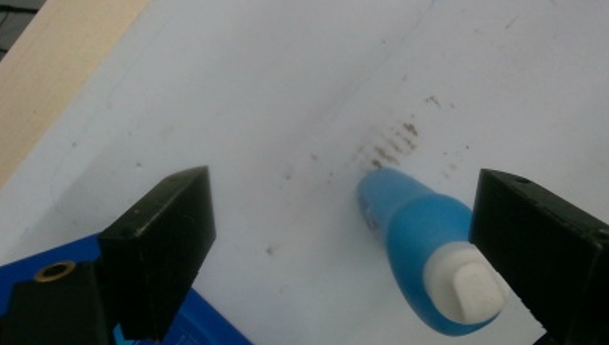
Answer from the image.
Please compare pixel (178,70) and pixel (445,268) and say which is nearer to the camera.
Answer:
Pixel (445,268)
